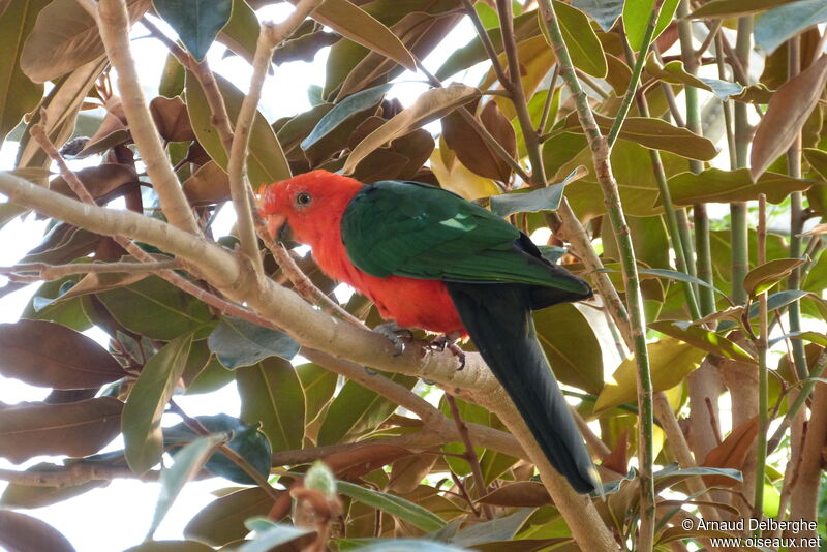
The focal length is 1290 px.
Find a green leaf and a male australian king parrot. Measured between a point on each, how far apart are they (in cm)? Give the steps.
Green leaf: pixel (654, 135), depth ≈ 112.5 cm
Male australian king parrot: pixel (445, 282), depth ≈ 121.1 cm
Gap across the image ≈ 22.1 cm
Depth gap = 121.1 - 112.5 = 8.6 cm
Total distance = √(gap across the image² + depth gap²) = √(22.1² + 8.6²) = 23.7 cm
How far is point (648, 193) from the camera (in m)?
1.23
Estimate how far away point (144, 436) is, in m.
1.05
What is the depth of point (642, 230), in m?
1.33
